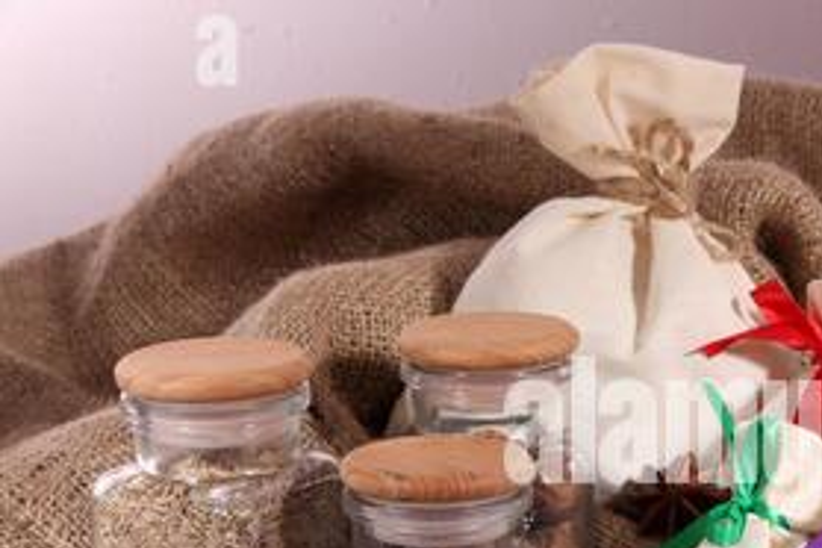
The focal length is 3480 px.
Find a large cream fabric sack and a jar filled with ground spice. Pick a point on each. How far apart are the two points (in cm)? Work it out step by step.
Large cream fabric sack: pixel (634, 248), depth ≈ 135.9 cm
Jar filled with ground spice: pixel (216, 531), depth ≈ 122.4 cm
Difference in the image plane ≈ 18.2 cm
Depth difference = 135.9 − 122.4 = 13.5 cm
Straight-line distance = √(difference in the image plane² + depth difference²) = √(18.2² + 13.5²) = 22.7 cm
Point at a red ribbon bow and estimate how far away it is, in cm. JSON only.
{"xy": [817, 346], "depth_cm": 129.5}
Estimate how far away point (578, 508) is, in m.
1.295
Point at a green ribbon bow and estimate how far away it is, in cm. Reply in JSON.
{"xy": [735, 505], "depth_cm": 124.4}
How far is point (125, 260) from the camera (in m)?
1.542
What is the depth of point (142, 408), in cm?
122.7
